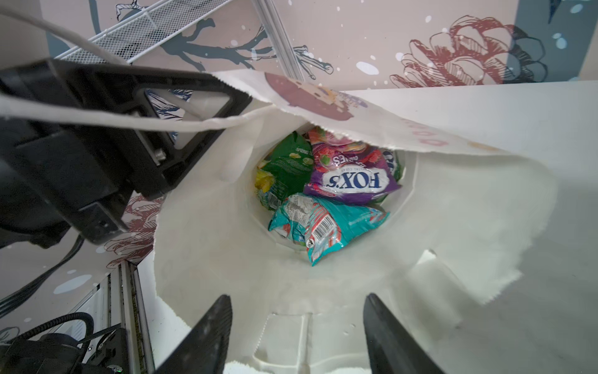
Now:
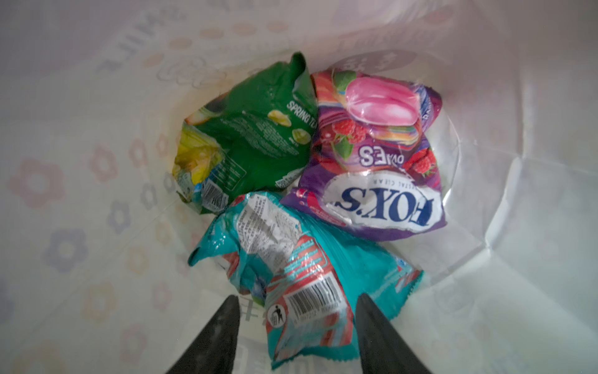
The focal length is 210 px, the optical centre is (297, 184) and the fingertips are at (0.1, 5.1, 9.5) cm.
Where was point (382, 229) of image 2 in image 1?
[354, 193]
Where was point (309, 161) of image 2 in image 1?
[312, 170]
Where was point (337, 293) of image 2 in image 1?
[332, 222]
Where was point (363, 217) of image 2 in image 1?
[340, 188]
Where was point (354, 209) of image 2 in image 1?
[335, 185]
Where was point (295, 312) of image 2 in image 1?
[317, 238]
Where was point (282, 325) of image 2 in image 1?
[313, 246]
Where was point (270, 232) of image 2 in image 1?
[302, 210]
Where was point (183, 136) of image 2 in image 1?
[257, 174]
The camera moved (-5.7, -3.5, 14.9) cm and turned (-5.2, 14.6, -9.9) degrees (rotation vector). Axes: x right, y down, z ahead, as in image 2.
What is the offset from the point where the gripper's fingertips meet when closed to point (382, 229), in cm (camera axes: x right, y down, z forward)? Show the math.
In image 1: (354, 193)
Lens distortion: small
Corrected for the turn = (354, 193) rotated by (5.2, -14.6, 9.9) degrees = (299, 179)
Disparity in x = 299 - 382 = -83 px
Pixels from centre = 299 - 297 = 2 px
Depth = (focal length * move right - pixels from centre * move ahead) / disparity = (210 * (-5.7) - 2 * 14.9) / (-83) = (-1197 - 29.8) / (-83) = -1226.8 / (-83) = 14.8 cm
Right of the camera: about 6.0 cm
Down from the camera: about 2.9 cm
From the fingertips = (right, down, depth) - fingertips = (6.0, 2.9, 14.8) - (0.1, 5.1, 9.5) = (5.9, -2.2, 5.3) cm
Between the fingers? no
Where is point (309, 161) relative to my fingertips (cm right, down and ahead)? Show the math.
In image 1: (312, 170)
Lens distortion: small
Corrected for the turn = (312, 170) rotated by (5.2, -14.6, 9.9) degrees = (262, 149)
Disparity in x = 262 - 309 = -47 px
Pixels from centre = 262 - 297 = -35 px
Depth = (focal length * move right - pixels from centre * move ahead) / disparity = (210 * (-5.7) - (-35) * 14.9) / (-47) = (-1197 - (-521.5)) / (-47) = -675.5 / (-47) = 14.4 cm
Right of the camera = (x - centre x) * depth / focal length = (309 - 297) * 14.4 / 210 = 0.8 cm
Down from the camera = (y - centre y) * depth / focal length = (161 - 184) * 14.4 / 210 = -1.6 cm
From the fingertips = (right, down, depth) - fingertips = (0.8, -1.6, 14.4) - (0.1, 5.1, 9.5) = (0.7, -6.7, 4.9) cm
Between the fingers? no
